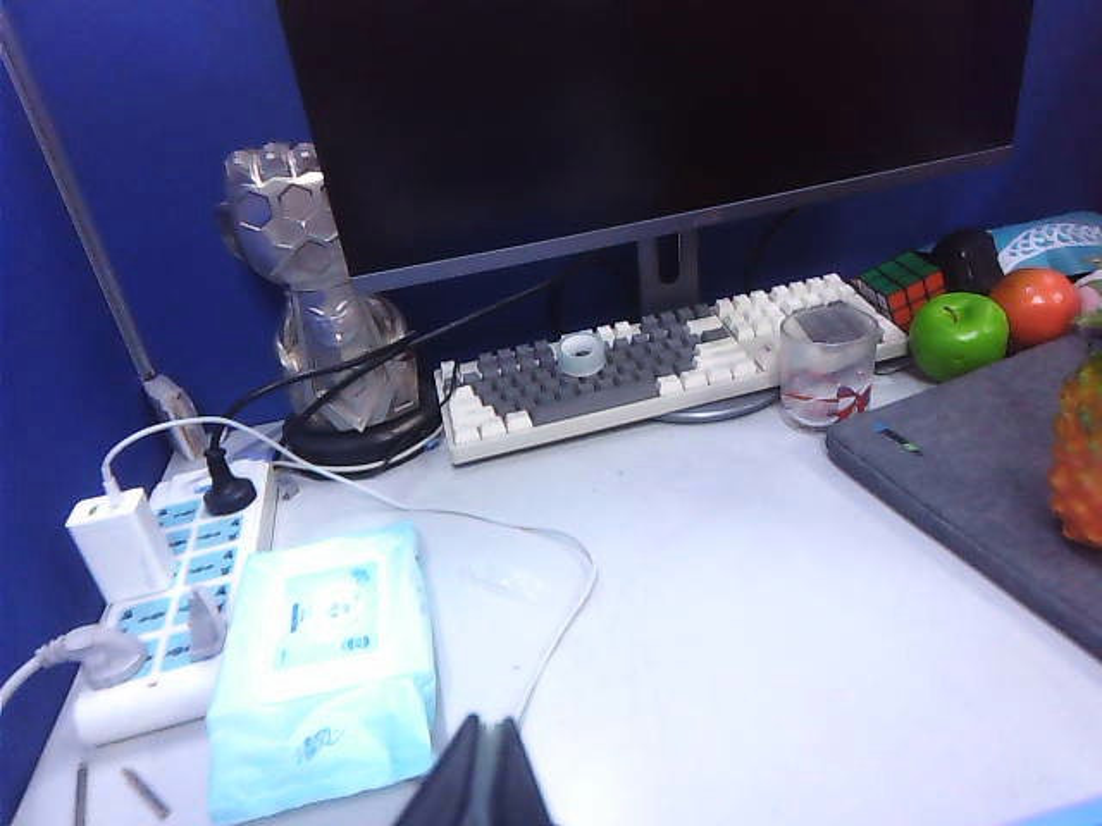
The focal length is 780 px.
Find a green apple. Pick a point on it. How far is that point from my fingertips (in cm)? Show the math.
Where the fingertips would meet: pixel (489, 728), depth ≈ 9.5 cm
Green apple: pixel (958, 331), depth ≈ 68.5 cm
Forward = object depth − fingertip depth = 68.5 − 9.5 = 59.0 cm
Right of the fingertips ≈ 35.1 cm
Down from the fingertips ≈ -11.1 cm
Straight-line distance = √(forward² + right² + down²) = √(59.0² + 35.1² + (-11.1)²) = 69.5 cm
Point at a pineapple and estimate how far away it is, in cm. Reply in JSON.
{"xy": [1077, 455], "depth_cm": 47.6}
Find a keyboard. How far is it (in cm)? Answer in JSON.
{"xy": [534, 394], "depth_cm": 72.4}
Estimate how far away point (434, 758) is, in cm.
44.0
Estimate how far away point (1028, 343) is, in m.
0.706
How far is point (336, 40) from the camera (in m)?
0.545
